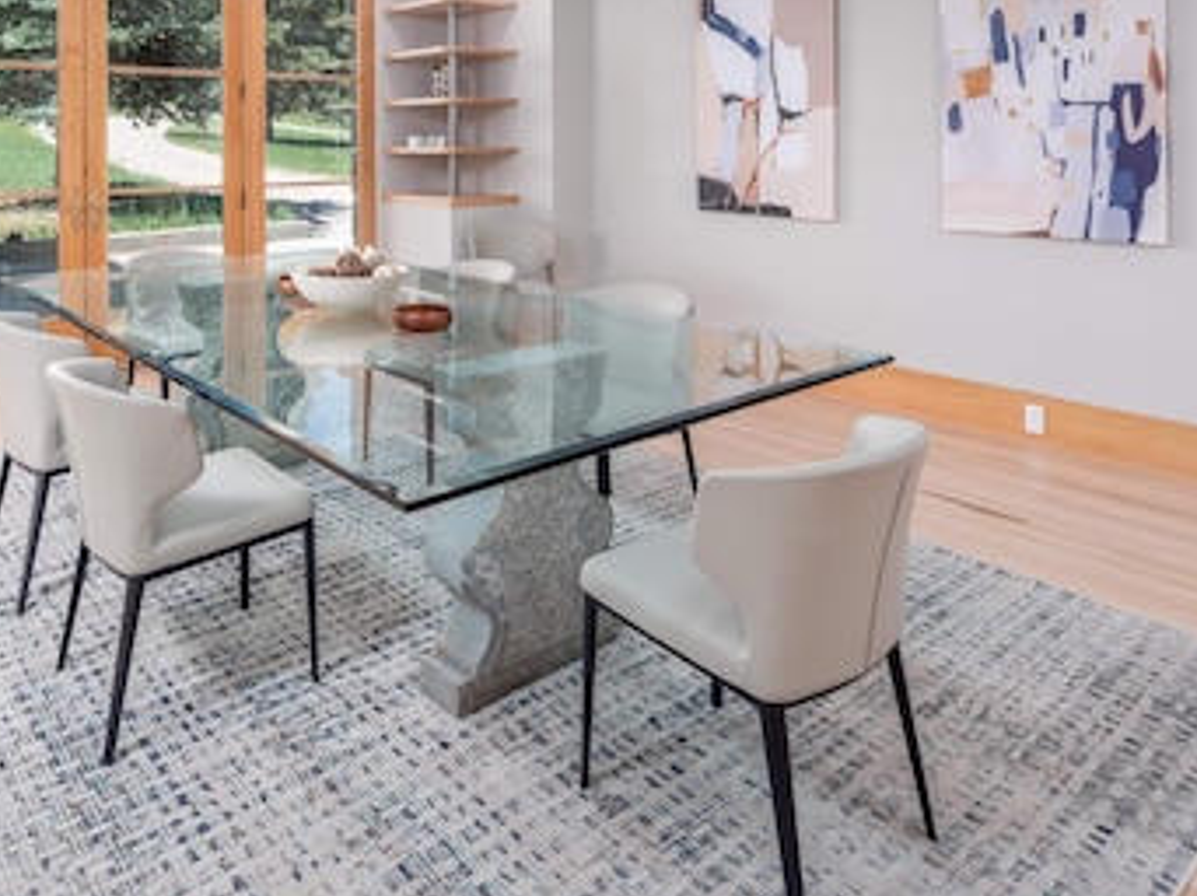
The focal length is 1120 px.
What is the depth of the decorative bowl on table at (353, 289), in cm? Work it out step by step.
Edges: (294, 285), (401, 284)
Actual size: about 32.1 cm
Apparent size = sqrt((401 - 294)^2 + (285 - 284)^2) = 107 px
Depth = focal length * actual size / apparent size = 1120 * 32.1 / 107 = 336.0 cm
